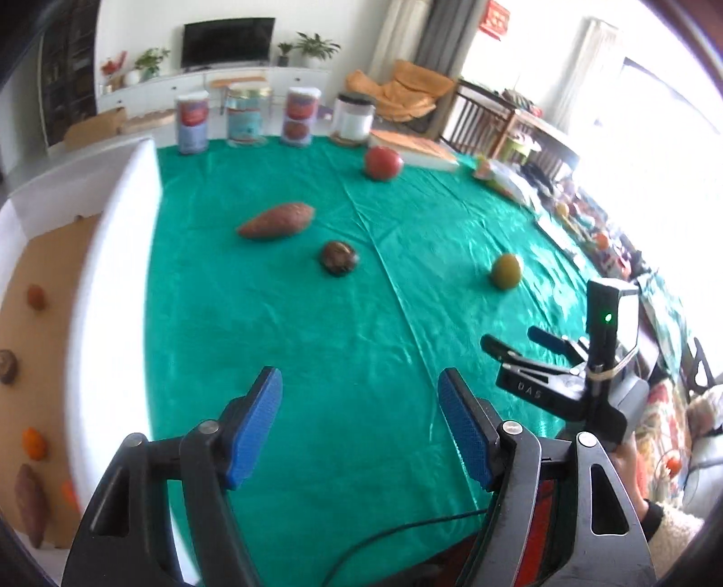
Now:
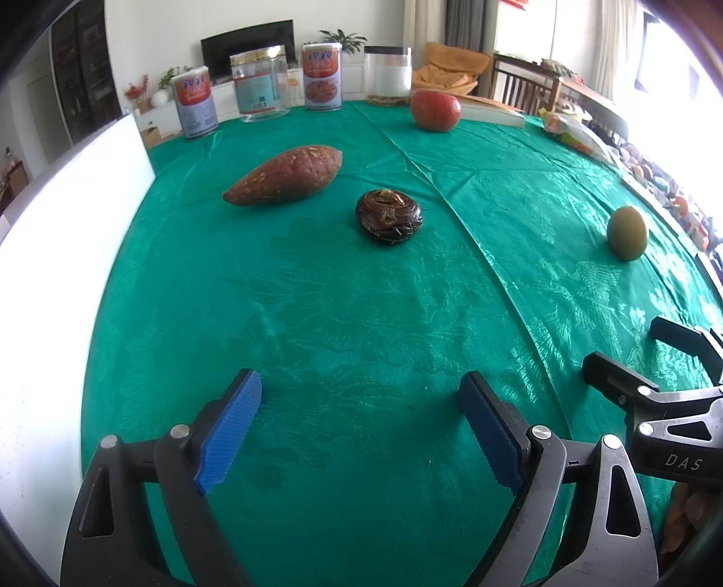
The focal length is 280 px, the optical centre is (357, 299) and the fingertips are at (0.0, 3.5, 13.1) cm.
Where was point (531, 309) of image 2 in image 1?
[416, 317]
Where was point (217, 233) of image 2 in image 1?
[230, 256]
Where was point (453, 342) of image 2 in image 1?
[368, 331]
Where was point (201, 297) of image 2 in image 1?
[229, 300]
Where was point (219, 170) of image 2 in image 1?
[220, 198]
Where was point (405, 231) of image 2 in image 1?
[348, 269]
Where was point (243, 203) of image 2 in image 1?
[249, 238]
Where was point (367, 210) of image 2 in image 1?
[327, 255]
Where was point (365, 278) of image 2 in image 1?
[324, 295]
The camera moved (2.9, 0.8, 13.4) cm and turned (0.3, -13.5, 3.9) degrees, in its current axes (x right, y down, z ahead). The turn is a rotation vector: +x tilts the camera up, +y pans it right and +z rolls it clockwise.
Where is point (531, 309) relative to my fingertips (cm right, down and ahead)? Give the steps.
Same point in image 1: (416, 317)
Lens distortion: too large to triangulate
Estimated depth: about 14.1 cm
Right of the camera: about 10.2 cm
Down from the camera: about 0.6 cm
From the fingertips = (right, down, depth) - fingertips = (10.2, 0.6, 14.1) - (0.0, 3.5, 13.1) = (10.2, -2.9, 1.0) cm
Between the fingers? no
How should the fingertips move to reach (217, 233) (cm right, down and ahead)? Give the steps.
Same point in image 1: (230, 256)
Lens distortion: large, but it mostly cancels out here
Without the rotation = (230, 256) rotated by (-0.3, 13.5, -3.9) degrees = (301, 267)
Parallax in x = 301 - 217 = 84 px
Pixels from centre = 301 - 357 = -56 px
Depth = (focal length * move right - pixels from centre * move ahead) / parallax = (280 * 2.9 - (-56) * 13.4) / 84 = (812 - (-750.4)) / 84 = 1562.4 / 84 = 18.6 cm
Right of the camera: about -10.5 cm
Down from the camera: about -4.9 cm
From the fingertips = (right, down, depth) - fingertips = (-10.5, -4.9, 18.6) - (0.0, 3.5, 13.1) = (-10.5, -8.4, 5.5) cm
Between the fingers? no
